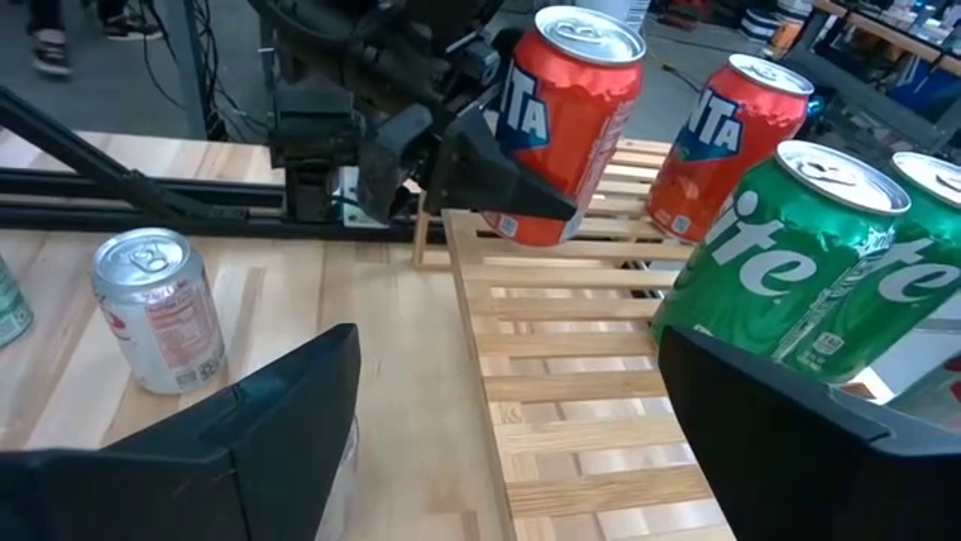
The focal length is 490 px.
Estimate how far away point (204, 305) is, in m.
0.34
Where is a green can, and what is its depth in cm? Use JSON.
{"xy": [799, 238], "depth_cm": 19.4}
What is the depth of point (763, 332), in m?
0.22
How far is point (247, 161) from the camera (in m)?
0.61
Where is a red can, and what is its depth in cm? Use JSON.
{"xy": [572, 84], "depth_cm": 21.8}
